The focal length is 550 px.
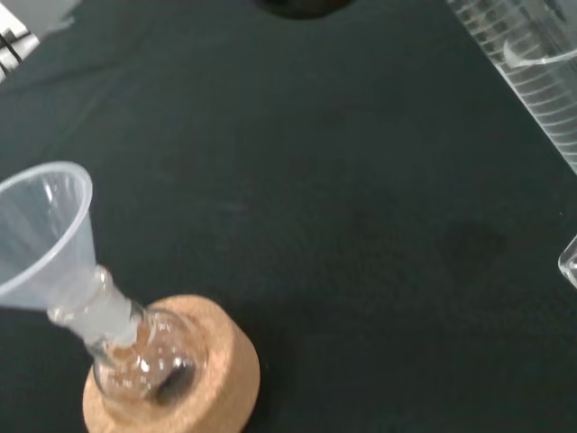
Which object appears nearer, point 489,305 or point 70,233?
point 70,233

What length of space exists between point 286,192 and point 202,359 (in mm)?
137

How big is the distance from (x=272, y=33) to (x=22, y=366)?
1.154 feet

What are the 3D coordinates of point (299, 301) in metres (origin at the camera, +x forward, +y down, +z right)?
(0.287, 0.044, 0.005)

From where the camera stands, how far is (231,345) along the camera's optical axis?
0.248m

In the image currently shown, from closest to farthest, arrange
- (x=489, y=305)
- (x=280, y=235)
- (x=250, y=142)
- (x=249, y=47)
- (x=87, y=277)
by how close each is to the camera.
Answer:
1. (x=87, y=277)
2. (x=489, y=305)
3. (x=280, y=235)
4. (x=250, y=142)
5. (x=249, y=47)

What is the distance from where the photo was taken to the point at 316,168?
35.7 cm

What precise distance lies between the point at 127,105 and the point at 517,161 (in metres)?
0.373

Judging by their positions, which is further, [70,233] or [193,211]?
[193,211]

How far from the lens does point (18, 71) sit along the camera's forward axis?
0.733 meters

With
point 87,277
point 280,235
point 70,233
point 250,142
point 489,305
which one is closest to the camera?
point 70,233

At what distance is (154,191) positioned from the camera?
41.2cm

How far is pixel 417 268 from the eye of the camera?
10.78 inches

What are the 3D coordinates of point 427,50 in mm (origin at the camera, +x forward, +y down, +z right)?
(400, -120, 99)

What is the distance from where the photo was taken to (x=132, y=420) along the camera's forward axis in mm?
238

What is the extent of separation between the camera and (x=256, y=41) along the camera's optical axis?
1.708ft

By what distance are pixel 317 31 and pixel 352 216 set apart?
237 millimetres

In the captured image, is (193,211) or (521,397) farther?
(193,211)

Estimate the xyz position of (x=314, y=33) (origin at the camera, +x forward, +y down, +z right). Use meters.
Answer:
(0.487, -0.162, 0.021)

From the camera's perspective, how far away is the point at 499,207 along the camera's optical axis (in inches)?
11.02

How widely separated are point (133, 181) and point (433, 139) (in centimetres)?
23.2

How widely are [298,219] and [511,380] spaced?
5.95 inches

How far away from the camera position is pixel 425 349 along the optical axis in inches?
9.57
